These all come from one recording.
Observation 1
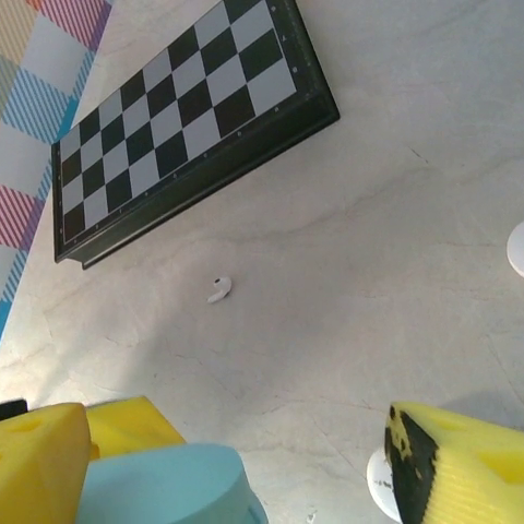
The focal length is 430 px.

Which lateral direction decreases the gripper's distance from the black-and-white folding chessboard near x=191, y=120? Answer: left
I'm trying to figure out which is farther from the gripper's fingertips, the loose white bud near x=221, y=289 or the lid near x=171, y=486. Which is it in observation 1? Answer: loose white bud
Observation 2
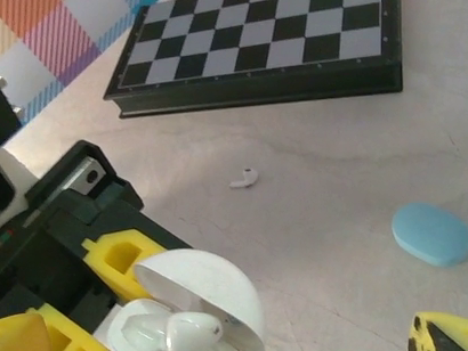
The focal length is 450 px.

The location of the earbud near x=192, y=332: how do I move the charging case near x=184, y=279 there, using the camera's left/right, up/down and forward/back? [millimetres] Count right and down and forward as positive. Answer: (2, 15, 0)
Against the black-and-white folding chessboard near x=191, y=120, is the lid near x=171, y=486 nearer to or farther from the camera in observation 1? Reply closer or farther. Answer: closer
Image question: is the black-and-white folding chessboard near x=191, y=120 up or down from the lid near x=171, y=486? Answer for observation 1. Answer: up
